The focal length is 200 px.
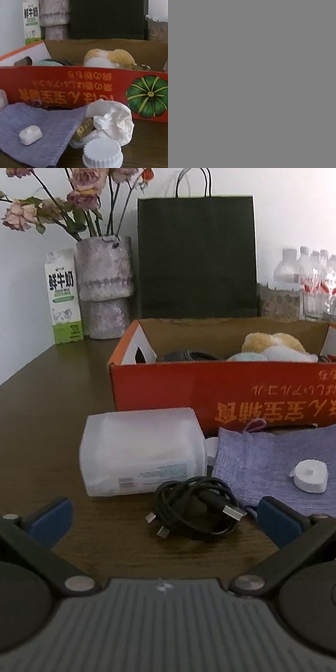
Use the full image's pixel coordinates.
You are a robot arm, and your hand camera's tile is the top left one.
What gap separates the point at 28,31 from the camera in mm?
787

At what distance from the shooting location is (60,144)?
196 mm

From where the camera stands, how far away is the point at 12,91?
31.9cm

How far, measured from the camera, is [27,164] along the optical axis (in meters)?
0.20

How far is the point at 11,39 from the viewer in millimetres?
962

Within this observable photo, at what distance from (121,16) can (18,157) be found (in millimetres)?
539

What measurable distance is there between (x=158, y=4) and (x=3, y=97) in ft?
2.01

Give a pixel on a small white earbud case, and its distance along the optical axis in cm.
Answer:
(30, 135), 23.0 cm

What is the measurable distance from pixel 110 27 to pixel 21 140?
1.670 feet

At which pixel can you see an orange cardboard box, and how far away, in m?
(83, 90), 0.271 m

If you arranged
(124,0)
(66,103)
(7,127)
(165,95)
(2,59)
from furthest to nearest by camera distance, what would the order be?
(124,0) → (2,59) → (66,103) → (7,127) → (165,95)

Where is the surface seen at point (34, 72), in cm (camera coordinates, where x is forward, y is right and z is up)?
(28.6, -7.2, 1.9)

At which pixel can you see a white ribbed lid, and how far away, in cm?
(102, 157), 18.0 cm

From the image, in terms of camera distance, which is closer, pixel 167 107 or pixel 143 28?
pixel 167 107

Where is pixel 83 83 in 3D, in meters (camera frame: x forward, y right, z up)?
(0.267, -0.001, 0.001)

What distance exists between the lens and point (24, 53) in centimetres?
44.5

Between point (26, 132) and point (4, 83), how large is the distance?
4.75 inches

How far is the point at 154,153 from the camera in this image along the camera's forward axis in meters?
0.20

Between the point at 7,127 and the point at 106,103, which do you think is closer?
the point at 106,103

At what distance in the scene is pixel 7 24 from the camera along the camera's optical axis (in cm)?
94.1
